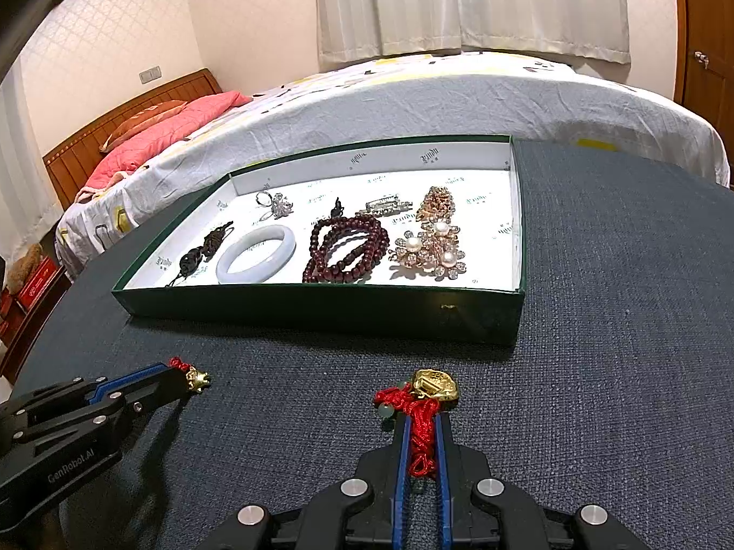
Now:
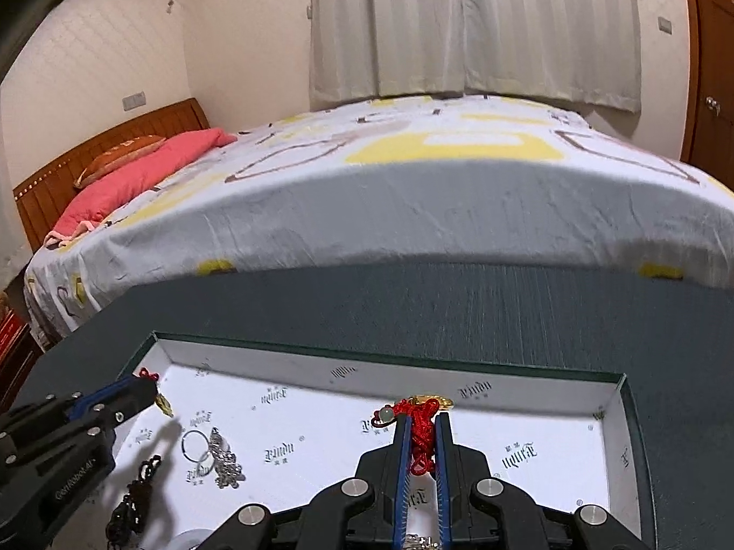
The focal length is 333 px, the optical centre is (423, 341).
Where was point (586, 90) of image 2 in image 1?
[575, 44]
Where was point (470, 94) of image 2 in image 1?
[467, 51]
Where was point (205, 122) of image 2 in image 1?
[219, 89]
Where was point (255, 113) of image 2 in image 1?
[266, 78]
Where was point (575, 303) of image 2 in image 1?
hidden
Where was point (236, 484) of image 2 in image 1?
[287, 216]
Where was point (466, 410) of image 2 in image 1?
[427, 171]
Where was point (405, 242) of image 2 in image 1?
[400, 131]
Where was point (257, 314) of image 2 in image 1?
hidden
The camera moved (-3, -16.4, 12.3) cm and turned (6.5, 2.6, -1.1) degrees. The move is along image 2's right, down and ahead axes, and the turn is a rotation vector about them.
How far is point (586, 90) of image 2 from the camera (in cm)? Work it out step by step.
Match in image 1: (575, 44)
Lens distortion: too large to triangulate
Estimated depth: about 109.1 cm
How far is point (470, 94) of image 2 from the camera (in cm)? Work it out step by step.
Match in image 1: (467, 51)
Lens distortion: too large to triangulate
Estimated depth: about 124.4 cm
